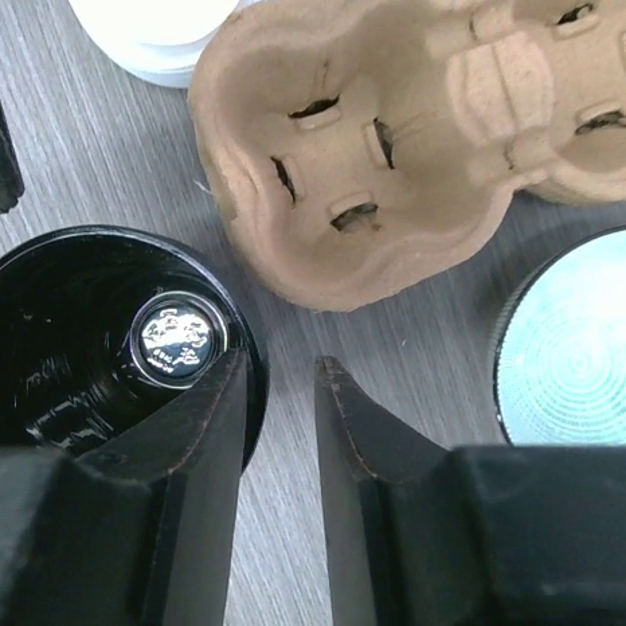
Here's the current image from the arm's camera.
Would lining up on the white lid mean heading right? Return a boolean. false
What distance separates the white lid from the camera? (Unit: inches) Roughly 8.2 inches.
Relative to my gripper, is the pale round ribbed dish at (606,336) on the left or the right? Hmm, right.
